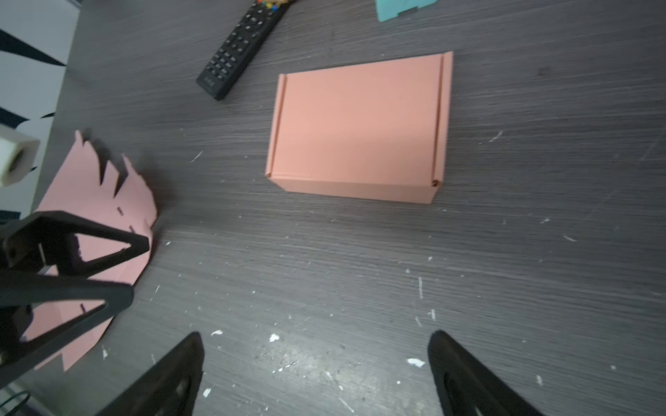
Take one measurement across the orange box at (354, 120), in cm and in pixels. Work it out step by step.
Physical size ≈ 15.4 cm
Edge pixels: (274, 114), (447, 128)
Apparent size = √((447 - 274)² + (128 - 114)²) = 174 px
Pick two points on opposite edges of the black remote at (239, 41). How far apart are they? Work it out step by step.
Physical size ≈ 4.2 cm
Edge pixels: (229, 34), (255, 53)
Apparent size = √((255 - 229)² + (53 - 34)²) = 32 px
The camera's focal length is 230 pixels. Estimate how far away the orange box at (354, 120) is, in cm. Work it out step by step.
Distance = focal length × physical size / apparent size = 230 × 15.4 / 174 = 20.4 cm
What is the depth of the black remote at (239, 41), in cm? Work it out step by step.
Distance = focal length × physical size / apparent size = 230 × 4.2 / 32 = 30.2 cm
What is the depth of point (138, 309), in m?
0.32
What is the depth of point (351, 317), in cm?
21.8
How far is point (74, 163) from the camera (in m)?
0.43
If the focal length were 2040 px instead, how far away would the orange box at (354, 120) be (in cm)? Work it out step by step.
Distance = focal length × physical size / apparent size = 2040 × 15.4 / 174 = 180.6 cm
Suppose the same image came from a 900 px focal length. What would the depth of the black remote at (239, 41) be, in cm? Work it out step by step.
Distance = focal length × physical size / apparent size = 900 × 4.2 / 32 = 118.1 cm
